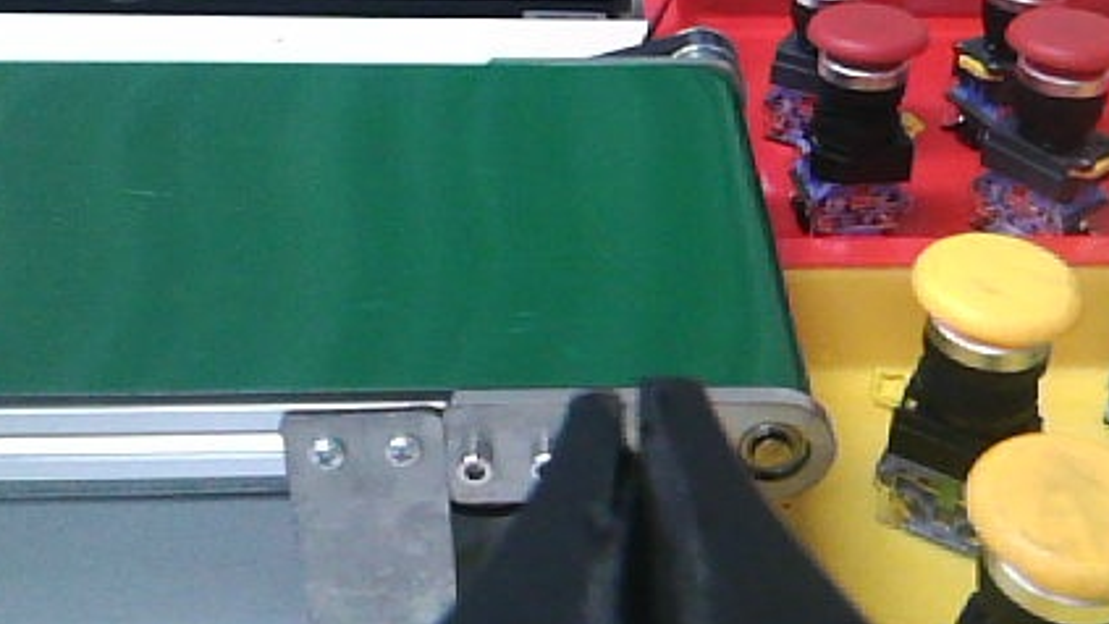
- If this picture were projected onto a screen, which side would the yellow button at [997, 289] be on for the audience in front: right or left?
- right
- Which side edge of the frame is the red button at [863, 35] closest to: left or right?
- right
